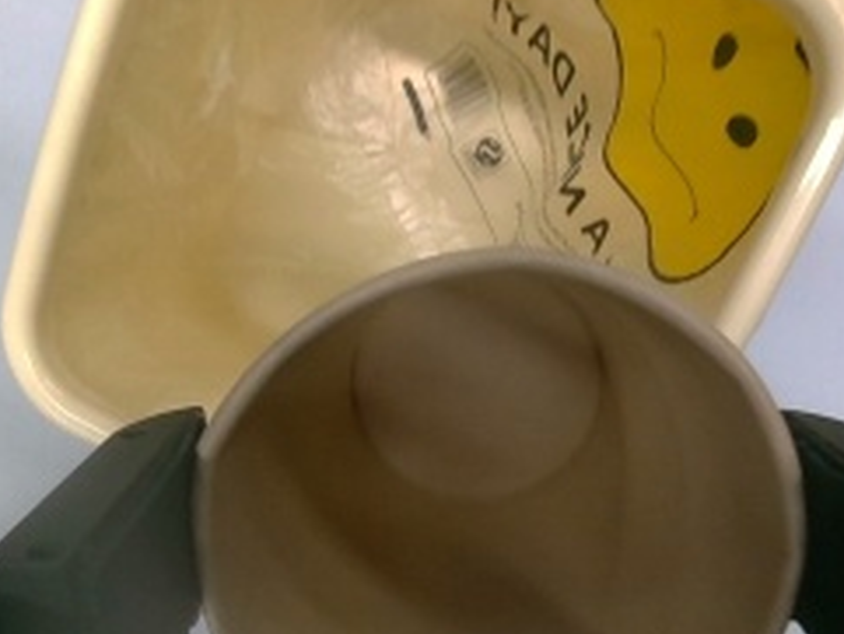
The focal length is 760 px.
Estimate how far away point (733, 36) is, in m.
0.176
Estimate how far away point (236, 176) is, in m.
0.274
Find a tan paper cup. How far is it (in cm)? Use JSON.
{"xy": [495, 502], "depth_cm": 16.4}
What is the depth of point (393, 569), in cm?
12.7
